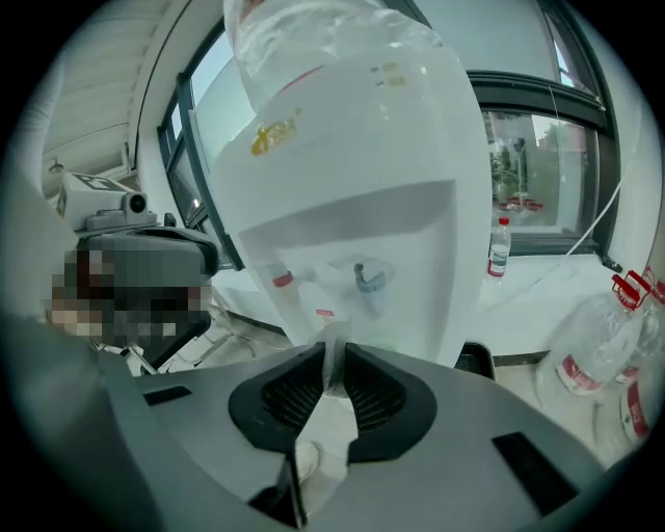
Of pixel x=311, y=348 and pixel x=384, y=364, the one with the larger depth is pixel x=311, y=348.
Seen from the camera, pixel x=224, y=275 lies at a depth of 133.6 cm.
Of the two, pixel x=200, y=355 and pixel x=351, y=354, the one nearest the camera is pixel x=351, y=354.
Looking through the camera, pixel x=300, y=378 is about 7.2 cm away.
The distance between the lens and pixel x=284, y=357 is 8.1 cm.
